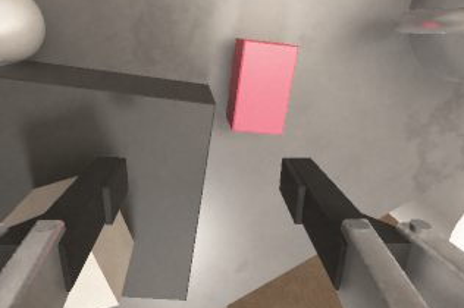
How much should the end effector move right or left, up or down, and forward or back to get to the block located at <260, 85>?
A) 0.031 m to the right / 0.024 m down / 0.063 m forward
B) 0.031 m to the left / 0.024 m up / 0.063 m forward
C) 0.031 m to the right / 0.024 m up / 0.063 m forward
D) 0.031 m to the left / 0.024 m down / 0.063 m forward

C

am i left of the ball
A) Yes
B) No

B

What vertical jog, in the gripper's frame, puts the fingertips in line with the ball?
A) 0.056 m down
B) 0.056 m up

B

